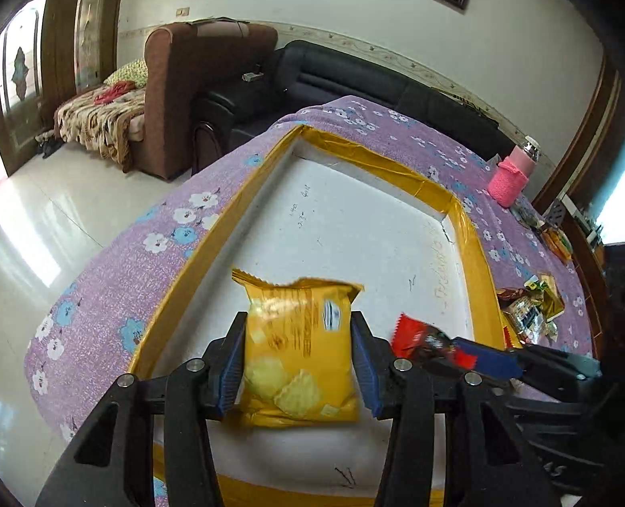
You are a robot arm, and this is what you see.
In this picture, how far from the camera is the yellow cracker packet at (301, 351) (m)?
0.093 meters
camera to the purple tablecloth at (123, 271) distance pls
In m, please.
0.133 meters
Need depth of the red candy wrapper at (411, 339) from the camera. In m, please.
0.131 meters
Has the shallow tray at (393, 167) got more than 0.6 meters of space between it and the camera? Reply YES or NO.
NO
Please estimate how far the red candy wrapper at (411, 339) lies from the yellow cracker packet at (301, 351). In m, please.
0.074 meters
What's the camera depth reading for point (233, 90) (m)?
1.039 meters
